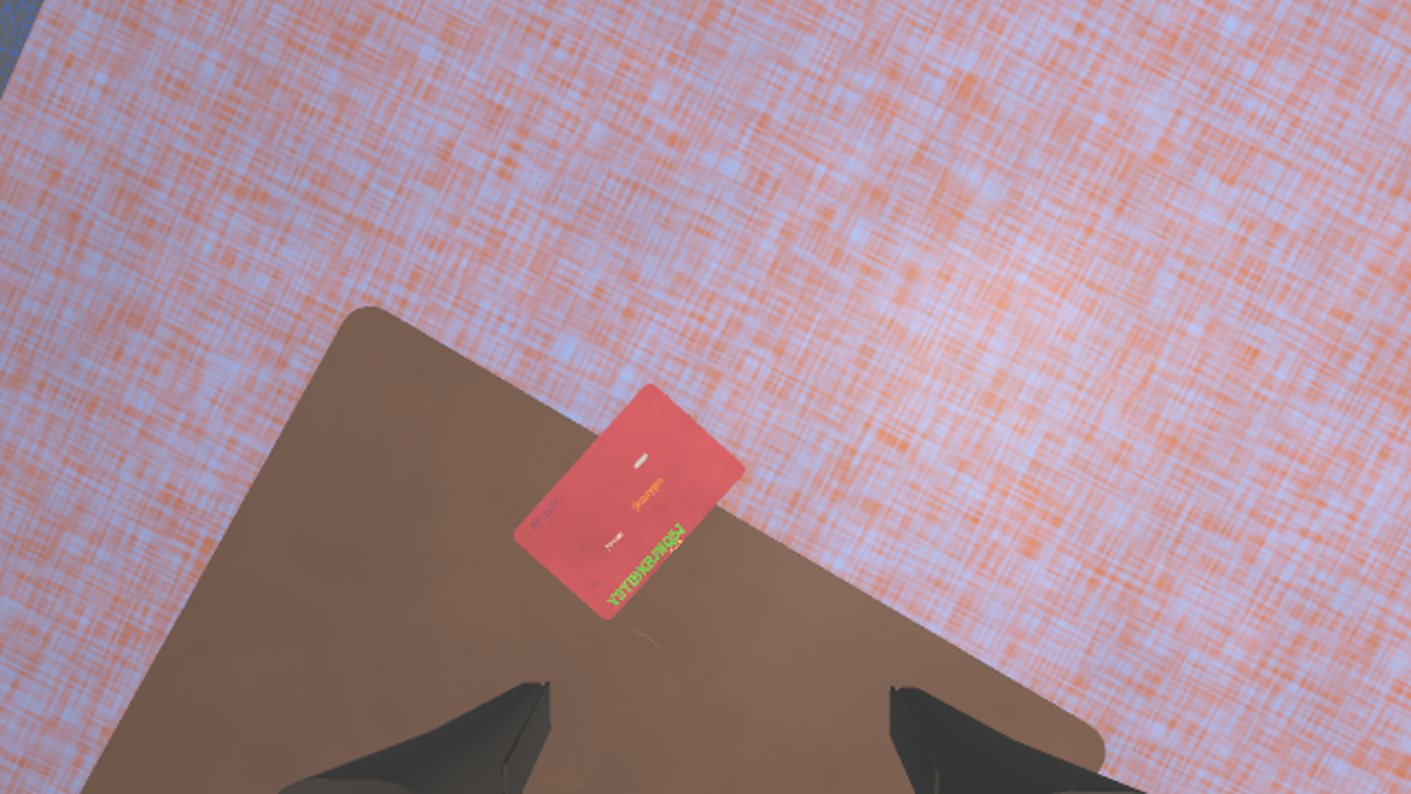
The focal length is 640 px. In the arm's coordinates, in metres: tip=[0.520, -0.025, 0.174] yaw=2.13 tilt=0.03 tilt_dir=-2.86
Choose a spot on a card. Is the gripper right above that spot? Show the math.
Card: at (629, 501)
Where the gripper would land: (717, 555)
Gap right in the image: about -0.036 m
Gap up in the image: about 0.021 m
Image right, in the arm's axes = (cos(yaw), sin(yaw)) = (cos(2.13), sin(2.13)) = (-0.531, 0.848)
Image up, in the arm's axes = (-sin(yaw), cos(yaw)) = (-0.848, -0.531)
Move = gap right * image right + gap up * image up = -0.036 * (-0.531, 0.848) + 0.021 * (-0.848, -0.531) = (0.001, -0.042) m
Goal = tip + move = (0.520, -0.025) + (0.001, -0.042) = (0.521, -0.067) m
Distance to move = sqrt(0.001^2 + (-0.042)^2) = 0.042 m
Lined up (within 0.02 m)? 0.042 >= 0.02, so no
